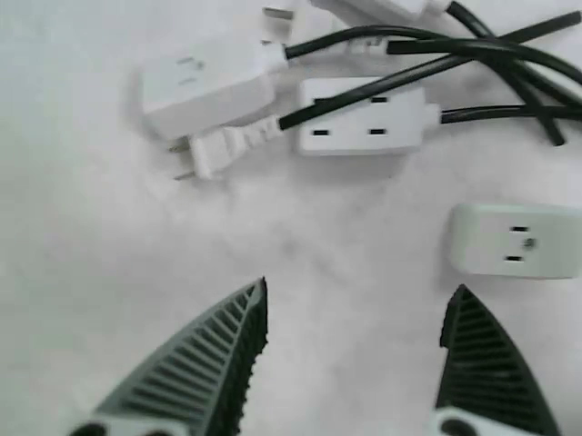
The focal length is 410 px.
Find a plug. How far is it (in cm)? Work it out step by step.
Location: (532, 241)
Edge pixels: (515, 276), (517, 205)
Size in the image = √((517 − 515)² + (276 − 205)²) = 71 px
Actual size ≈ 3.1 cm
Distance from the camera = focal length × actual size / size in the image = 410 × 3.1 / 71 = 17.9 cm
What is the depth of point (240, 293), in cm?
11.7
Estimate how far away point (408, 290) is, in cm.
18.6
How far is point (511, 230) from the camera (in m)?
0.174
